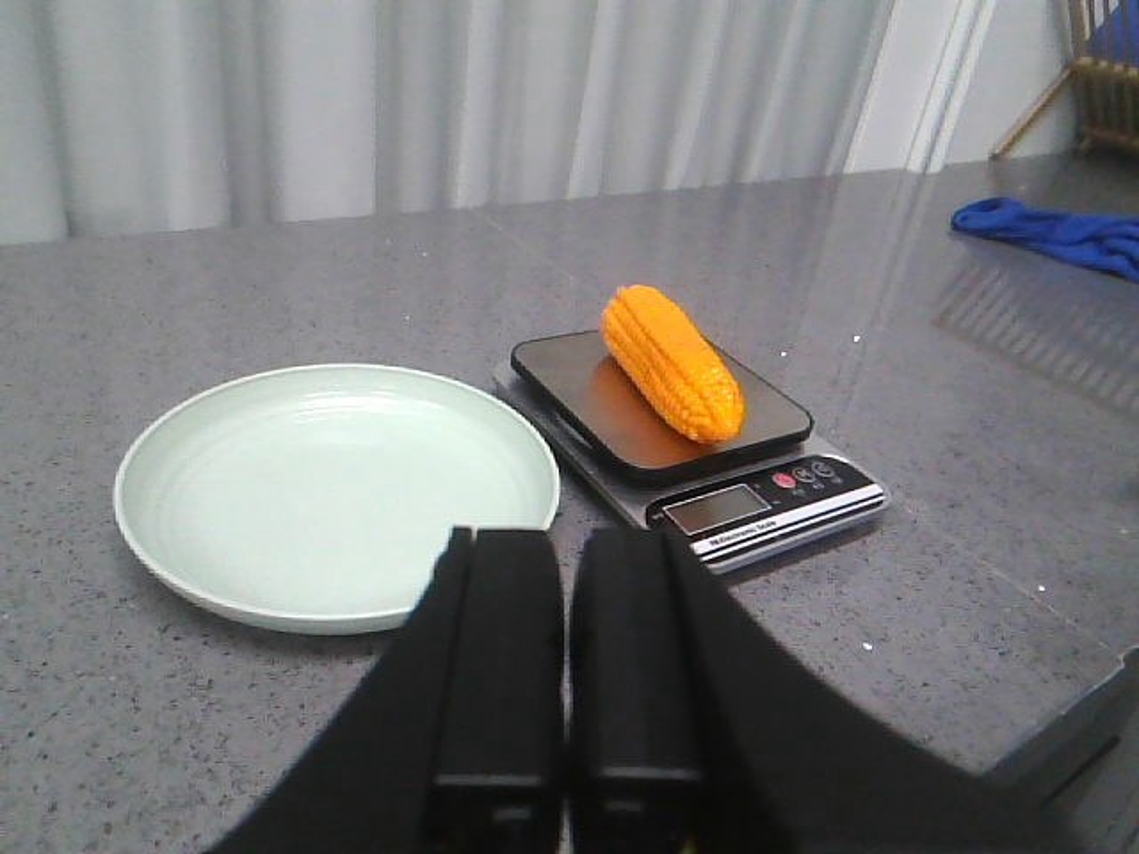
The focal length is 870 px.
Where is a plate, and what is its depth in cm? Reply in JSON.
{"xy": [294, 499], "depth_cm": 41.9}
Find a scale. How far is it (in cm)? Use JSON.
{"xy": [753, 497], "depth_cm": 43.9}
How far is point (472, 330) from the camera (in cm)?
61.1
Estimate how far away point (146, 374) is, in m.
0.510
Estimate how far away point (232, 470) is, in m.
0.432
